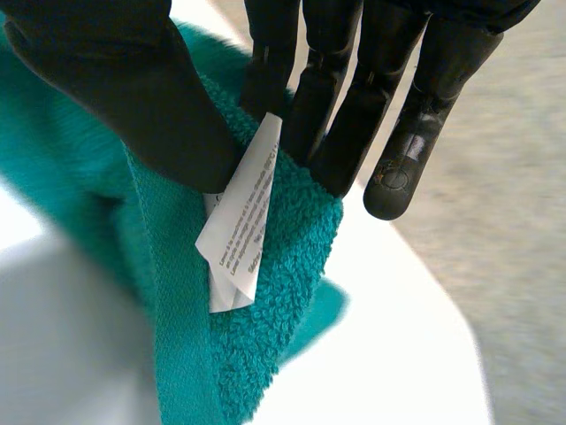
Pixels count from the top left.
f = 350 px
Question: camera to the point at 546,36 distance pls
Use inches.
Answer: 21.0 inches

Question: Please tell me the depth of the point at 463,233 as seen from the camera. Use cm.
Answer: 63.9 centimetres

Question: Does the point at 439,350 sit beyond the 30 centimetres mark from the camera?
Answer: Yes

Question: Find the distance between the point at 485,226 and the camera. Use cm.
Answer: 62.2 centimetres

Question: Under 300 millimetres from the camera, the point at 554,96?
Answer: No

